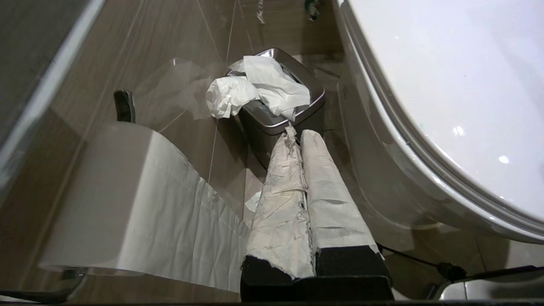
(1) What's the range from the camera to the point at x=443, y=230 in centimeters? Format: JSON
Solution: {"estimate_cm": 70.7}
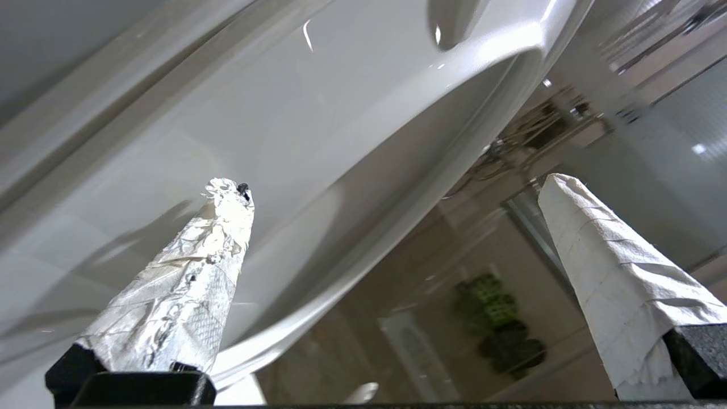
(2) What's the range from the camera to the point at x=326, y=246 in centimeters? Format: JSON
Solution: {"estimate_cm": 34.7}
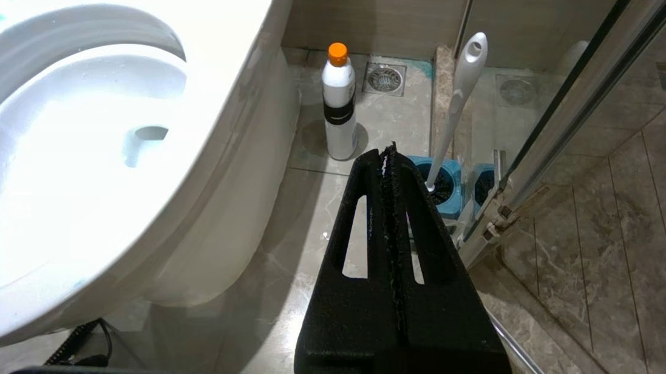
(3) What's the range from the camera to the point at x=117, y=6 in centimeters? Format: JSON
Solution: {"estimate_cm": 49.1}
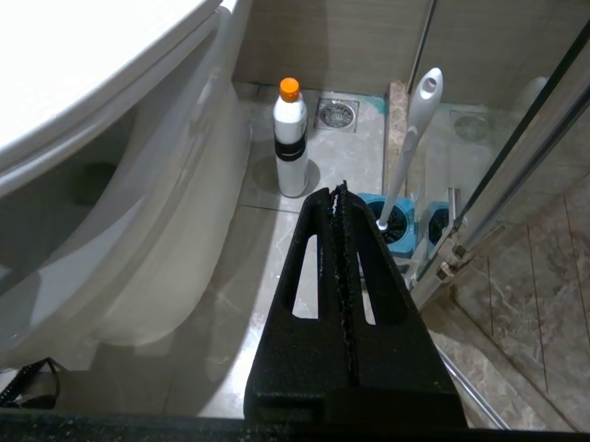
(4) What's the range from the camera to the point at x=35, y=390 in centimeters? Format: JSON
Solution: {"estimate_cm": 67.8}
